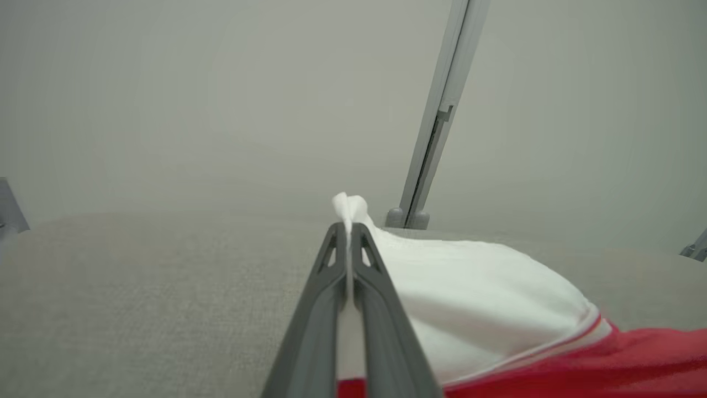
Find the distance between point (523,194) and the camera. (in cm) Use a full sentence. The range from the camera to point (523,194) is 71.4 centimeters.
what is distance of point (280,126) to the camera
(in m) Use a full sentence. In camera coordinates, point (280,126) has a depth of 0.584 meters.
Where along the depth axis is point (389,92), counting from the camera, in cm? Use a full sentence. Point (389,92) appears at a camera distance of 57.2 centimeters.
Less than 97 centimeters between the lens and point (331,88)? Yep.
